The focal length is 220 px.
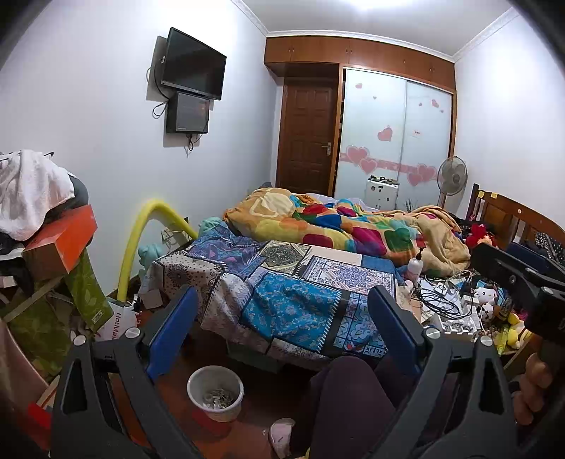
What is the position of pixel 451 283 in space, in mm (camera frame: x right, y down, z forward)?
(831, 274, 808)

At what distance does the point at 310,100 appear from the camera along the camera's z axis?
112.80 inches

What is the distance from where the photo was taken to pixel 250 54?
190.5cm

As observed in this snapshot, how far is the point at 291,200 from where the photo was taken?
1272 millimetres

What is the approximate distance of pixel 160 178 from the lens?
50.43 inches

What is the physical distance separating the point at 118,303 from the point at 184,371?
0.567 metres

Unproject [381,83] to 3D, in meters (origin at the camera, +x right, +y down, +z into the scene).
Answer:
(1.196, -1.759, 2.008)

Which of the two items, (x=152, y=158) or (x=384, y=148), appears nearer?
(x=152, y=158)

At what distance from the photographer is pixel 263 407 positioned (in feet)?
2.067

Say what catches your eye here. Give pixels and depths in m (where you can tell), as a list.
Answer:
- white trash bucket (215,392): 0.628 m
- bed (282,303): 0.616 m
- dark-trousered knee (349,399): 0.284 m
- pale slipper (280,432)

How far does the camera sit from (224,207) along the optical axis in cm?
223.8

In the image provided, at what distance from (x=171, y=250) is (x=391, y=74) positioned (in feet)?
9.885

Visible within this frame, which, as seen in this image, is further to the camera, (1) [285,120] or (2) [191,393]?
(1) [285,120]

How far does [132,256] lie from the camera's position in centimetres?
107.3

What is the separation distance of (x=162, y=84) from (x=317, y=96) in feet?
8.196

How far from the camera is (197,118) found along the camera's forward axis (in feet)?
4.477

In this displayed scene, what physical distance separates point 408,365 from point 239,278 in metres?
0.619
